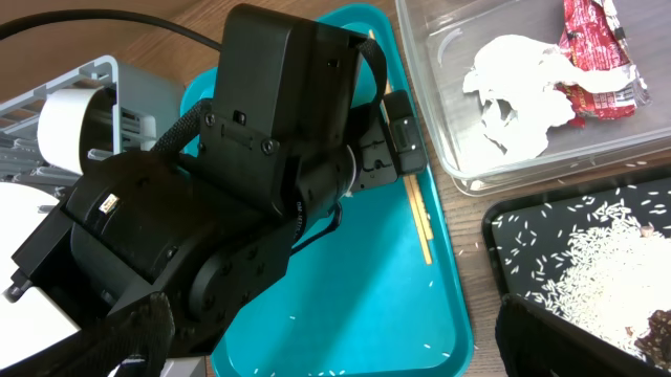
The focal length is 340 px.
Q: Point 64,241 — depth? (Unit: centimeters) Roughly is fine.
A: Around 13 cm.
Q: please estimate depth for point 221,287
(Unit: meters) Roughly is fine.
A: Around 0.13 m.
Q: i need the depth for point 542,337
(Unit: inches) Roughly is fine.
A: Around 3 in.
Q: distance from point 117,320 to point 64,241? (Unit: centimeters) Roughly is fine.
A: Around 8 cm.
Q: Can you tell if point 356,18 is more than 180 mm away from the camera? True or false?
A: True.
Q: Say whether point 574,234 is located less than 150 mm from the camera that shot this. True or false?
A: False.
